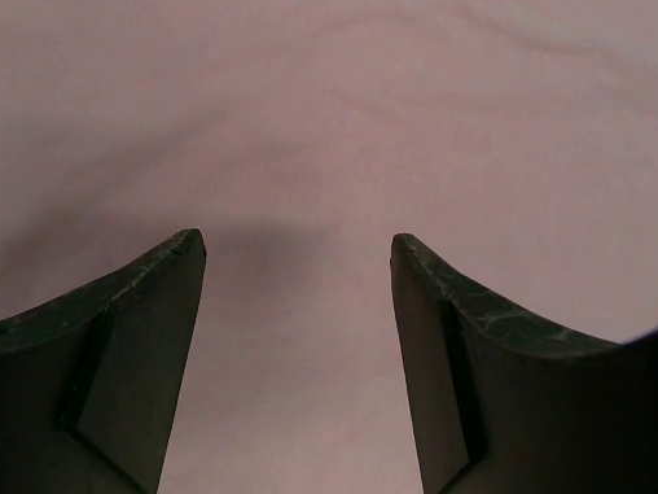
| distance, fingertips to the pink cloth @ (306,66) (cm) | 8.4 |
